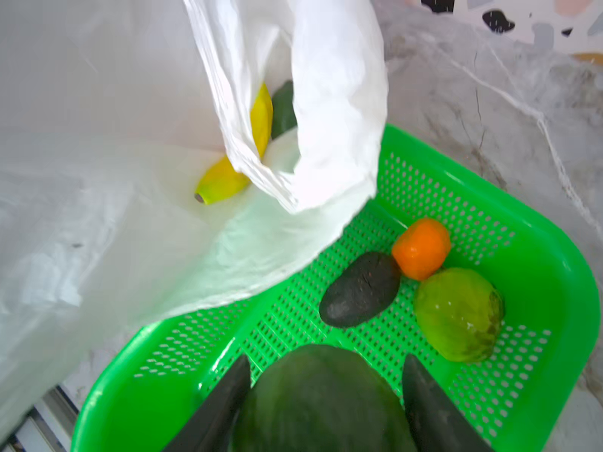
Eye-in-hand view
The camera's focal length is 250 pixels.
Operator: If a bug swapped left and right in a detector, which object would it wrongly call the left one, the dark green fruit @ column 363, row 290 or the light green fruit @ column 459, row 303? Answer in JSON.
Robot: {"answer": "the light green fruit"}
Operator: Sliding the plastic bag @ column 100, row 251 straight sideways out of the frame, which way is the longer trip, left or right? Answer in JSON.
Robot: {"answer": "right"}
